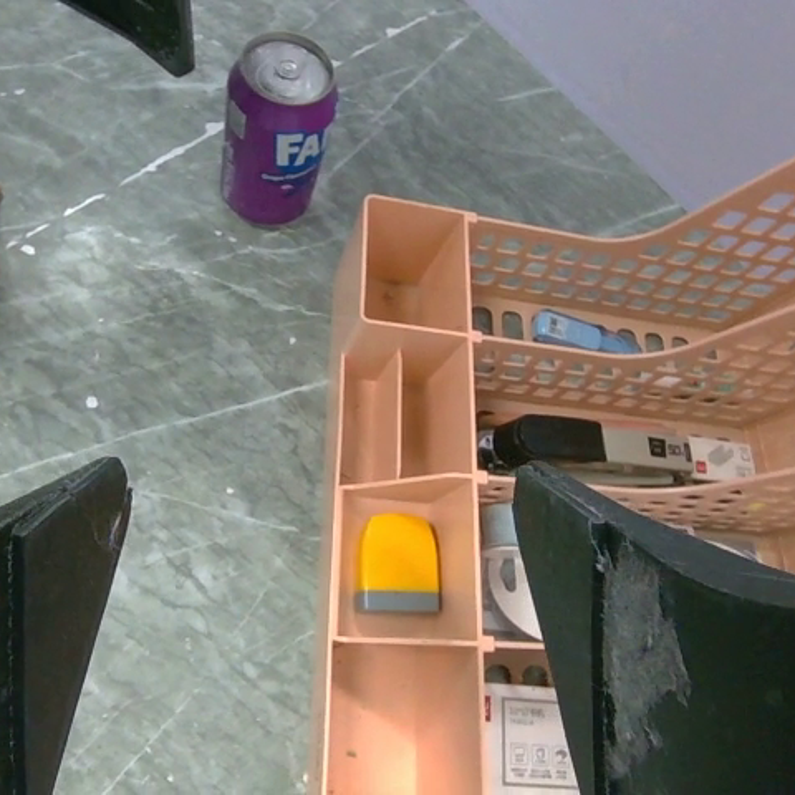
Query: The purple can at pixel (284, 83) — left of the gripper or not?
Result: Yep.
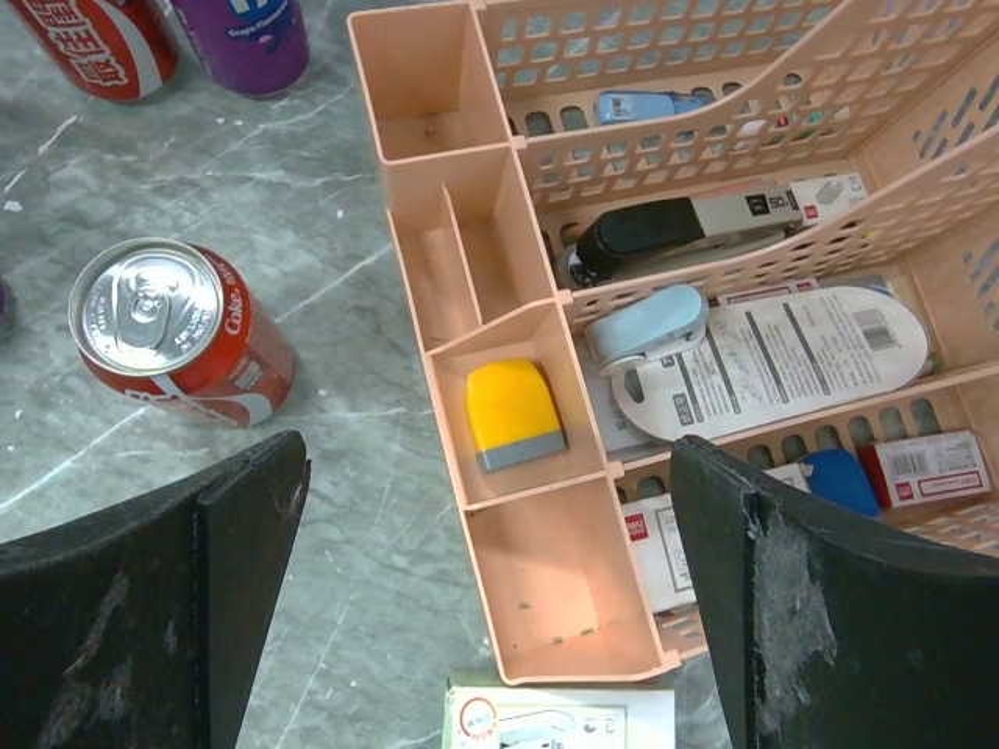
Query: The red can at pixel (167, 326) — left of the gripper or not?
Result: Yep.
